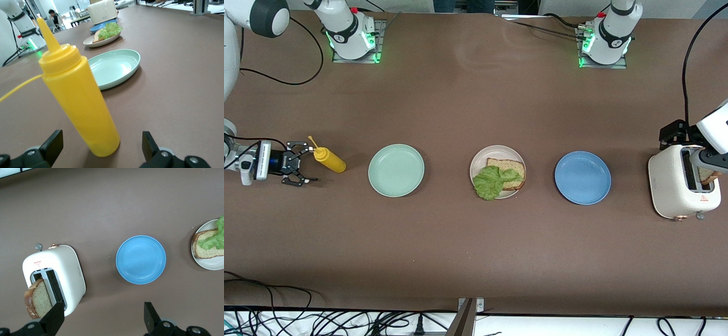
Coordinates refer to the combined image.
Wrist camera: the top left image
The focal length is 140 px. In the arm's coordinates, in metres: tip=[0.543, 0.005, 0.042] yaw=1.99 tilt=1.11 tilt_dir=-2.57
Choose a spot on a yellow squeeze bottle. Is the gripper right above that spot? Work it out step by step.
Yellow squeeze bottle: at (78, 101)
Where the gripper would land: (103, 133)
Gap right in the image ~ -0.004 m
Gap up in the image ~ -0.002 m
Image right, in the arm's axes = (cos(yaw), sin(yaw)) = (cos(1.99), sin(1.99)) = (-0.407, 0.913)
Image up, in the arm's axes = (-sin(yaw), cos(yaw)) = (-0.913, -0.407)
Move = gap right * image right + gap up * image up = -0.004 * (-0.407, 0.913) + (-0.002) * (-0.913, -0.407) = (0.003, -0.003) m
Goal = tip + move = (0.543, 0.005) + (0.003, -0.003) = (0.546, 0.002) m
Length of the move = sqrt(0.003**2 + (-0.003)**2) = 0.004 m
Lined up (within 0.02 m)? 0.004 < 0.02, so yes
